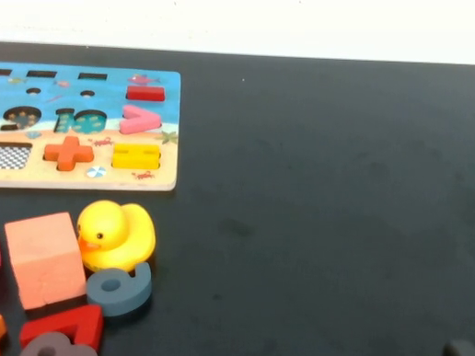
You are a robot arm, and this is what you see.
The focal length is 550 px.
- What would a ruler say the orange cube is, lengthwise (mm)? Answer in a sentence.
- It measures roughly 44 millimetres.
- Could a parallel gripper set to 90 millimetres close around the duck?
- Yes.
- I want to know how far the grey number is from the camera. I need it in mm. Answer in a sentence.
- That's 273 millimetres.
- How far is the orange cube from me, looking through this camera (mm)? Tell me briefly.
- 255 millimetres.
